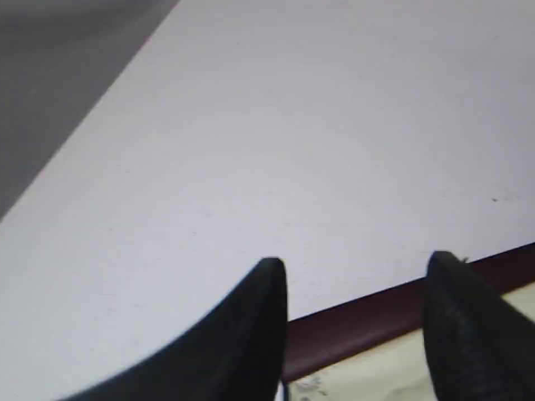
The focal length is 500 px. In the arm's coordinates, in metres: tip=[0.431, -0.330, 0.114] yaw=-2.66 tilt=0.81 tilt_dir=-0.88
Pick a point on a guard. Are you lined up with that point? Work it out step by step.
Guard: pixel (382, 318)
Spot straight below the gripper: (406, 353)
Error right in the picture ≈ -0.011 m
Error up in the picture ≈ 0.017 m
Picture right, in the arm's axes = (cos(yaw), sin(yaw)) = (cos(-2.66), sin(-2.66)) = (-0.886, -0.463)
Picture up, in the arm's axes = (-sin(yaw), cos(yaw)) = (0.463, -0.886)
Move = error right · picture right + error up · picture up = -0.011 · (-0.886, -0.463) + 0.017 · (0.463, -0.886) = (0.018, -0.010) m
Target = tip + move = (0.431, -0.330) + (0.018, -0.010) = (0.449, -0.340) m
Length of the move = √(0.018² + (-0.010)²) = 0.021 m
Lined up (within 0.02 m)? 0.021 ≥ 0.02, so no
